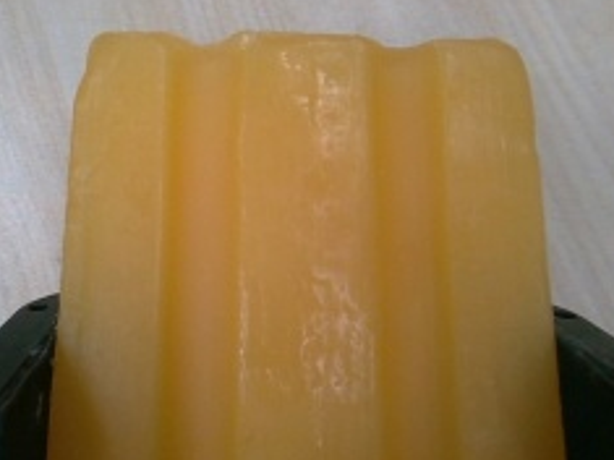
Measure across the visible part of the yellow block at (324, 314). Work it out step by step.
Real span: about 6.7 cm
Opposite edges: (61, 314), (552, 314)
Span in pixels = 552 - 61 = 491 px
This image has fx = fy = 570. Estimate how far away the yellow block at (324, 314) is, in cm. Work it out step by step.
Distance = focal length * real span / span in pixels = 570 * 6.7 / 491 = 7.8 cm
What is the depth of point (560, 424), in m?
0.07
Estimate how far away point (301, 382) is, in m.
0.07
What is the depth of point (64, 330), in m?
0.08
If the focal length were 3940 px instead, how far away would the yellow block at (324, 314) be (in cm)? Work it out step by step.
Distance = focal length * real span / span in pixels = 3940 * 6.7 / 491 = 53.8 cm
